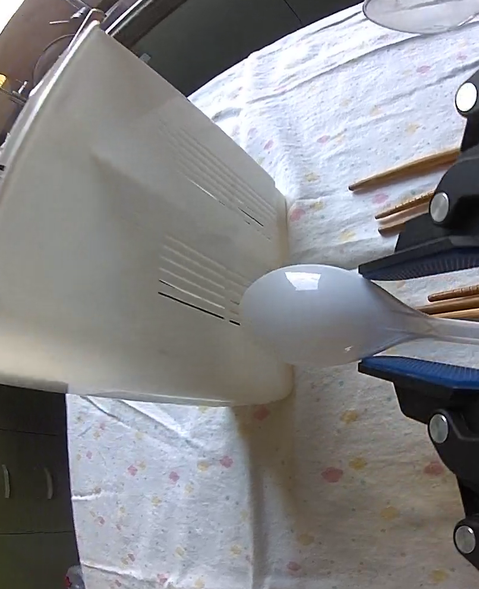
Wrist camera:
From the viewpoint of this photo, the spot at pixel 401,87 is 199mm away.
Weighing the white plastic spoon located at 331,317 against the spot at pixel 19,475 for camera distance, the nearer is the white plastic spoon located at 331,317.
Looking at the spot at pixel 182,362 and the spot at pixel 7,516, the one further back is the spot at pixel 7,516.
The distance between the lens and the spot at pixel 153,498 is 227mm.
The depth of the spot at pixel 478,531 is 52mm.
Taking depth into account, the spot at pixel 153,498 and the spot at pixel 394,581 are 172mm apart.
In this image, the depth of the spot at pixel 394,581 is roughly 119mm.
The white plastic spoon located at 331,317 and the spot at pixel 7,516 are 1723mm apart.
